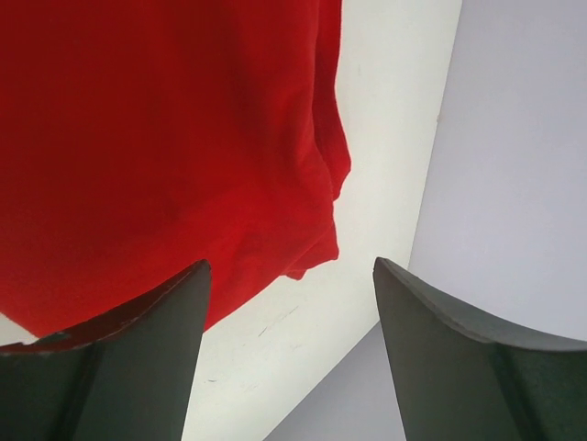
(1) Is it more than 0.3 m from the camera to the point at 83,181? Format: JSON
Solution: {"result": false}
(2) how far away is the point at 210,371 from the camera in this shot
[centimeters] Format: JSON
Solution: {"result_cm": 34.5}
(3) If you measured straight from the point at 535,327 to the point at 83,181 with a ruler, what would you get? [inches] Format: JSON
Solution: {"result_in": 21.8}
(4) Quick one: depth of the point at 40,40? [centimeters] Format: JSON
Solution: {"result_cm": 11.8}
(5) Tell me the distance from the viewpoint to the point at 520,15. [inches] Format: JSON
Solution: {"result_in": 11.6}
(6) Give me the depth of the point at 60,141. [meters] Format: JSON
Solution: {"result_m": 0.136}
